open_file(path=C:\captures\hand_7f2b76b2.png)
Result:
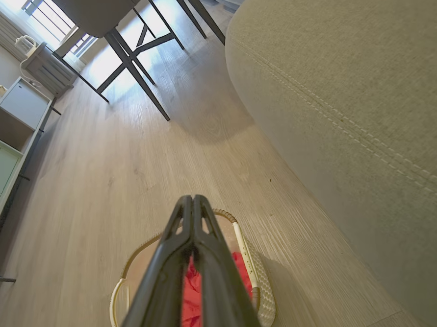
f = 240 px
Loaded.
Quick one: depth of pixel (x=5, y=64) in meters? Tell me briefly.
Roughly 2.42 metres.

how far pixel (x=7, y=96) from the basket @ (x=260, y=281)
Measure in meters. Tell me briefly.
Close to 2.49 metres.

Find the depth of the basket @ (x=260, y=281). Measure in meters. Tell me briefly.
The depth is 0.39 metres.

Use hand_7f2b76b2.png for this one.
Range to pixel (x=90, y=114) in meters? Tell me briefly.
It's 1.83 metres away.

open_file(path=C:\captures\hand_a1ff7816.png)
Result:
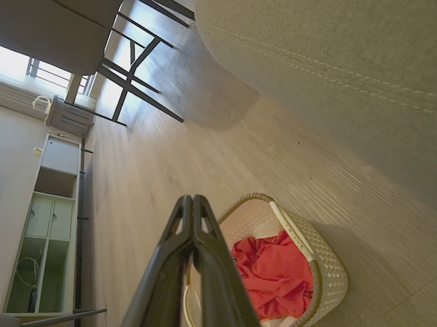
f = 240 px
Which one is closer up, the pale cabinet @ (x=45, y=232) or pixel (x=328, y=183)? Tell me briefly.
Pixel (x=328, y=183) is nearer the lens.

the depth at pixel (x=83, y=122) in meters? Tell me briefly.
It's about 2.93 metres away.

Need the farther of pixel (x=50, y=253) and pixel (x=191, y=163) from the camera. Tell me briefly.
Pixel (x=50, y=253) is deeper.

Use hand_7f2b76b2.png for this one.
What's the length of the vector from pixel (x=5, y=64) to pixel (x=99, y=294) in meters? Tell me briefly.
Looks like 3.06 metres.

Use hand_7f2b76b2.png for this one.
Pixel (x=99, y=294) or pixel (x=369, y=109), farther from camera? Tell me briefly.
Pixel (x=99, y=294) is further away.

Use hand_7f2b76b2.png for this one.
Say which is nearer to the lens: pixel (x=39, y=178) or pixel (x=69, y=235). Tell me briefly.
That's pixel (x=69, y=235).

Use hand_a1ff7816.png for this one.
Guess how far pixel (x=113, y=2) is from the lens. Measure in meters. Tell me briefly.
Roughly 0.78 metres.

